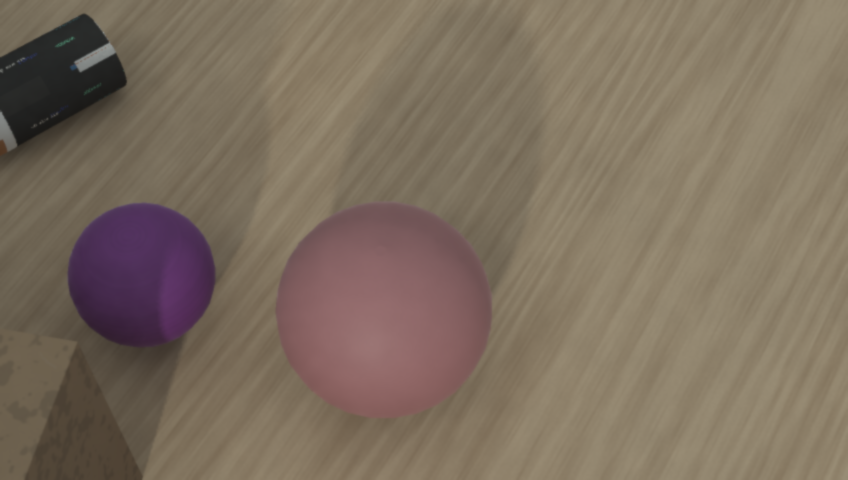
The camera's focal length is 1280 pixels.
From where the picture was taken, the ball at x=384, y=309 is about 30.7 centimetres away.
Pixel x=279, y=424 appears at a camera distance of 34.9 centimetres.
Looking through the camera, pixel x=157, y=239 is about 33.6 centimetres away.
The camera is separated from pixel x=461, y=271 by 31.8 centimetres.
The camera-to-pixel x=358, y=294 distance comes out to 30.8 centimetres.
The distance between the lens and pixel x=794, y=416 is 34.9 centimetres.
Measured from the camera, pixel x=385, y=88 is 41.4 centimetres away.
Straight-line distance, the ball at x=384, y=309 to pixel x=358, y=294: 0.7 centimetres.
